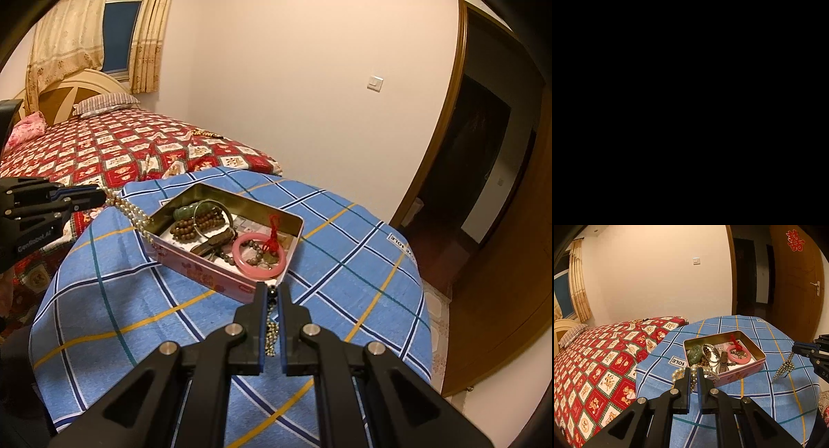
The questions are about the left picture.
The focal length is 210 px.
estimated 3D distance, the open pink tin seen at column 193, row 263 to the red patterned cover seen at column 121, row 145 (cm) = 68.0
depth excess of the red patterned cover seen at column 121, row 145 over the open pink tin seen at column 193, row 263 (cm) = 35.1
nearest pick (the surface at column 356, row 356, the surface at column 199, row 60) = surface at column 356, row 356
estimated 3D distance, the blue checked cloth seen at column 121, row 310 to the surface at column 356, row 356 (cm) = 23.9
the surface at column 197, row 329 z distance from camera (cm) = 20.0
the blue checked cloth seen at column 121, row 310 observed depth (cm) = 18.6
the surface at column 88, row 249 range from camera (cm) = 22.2
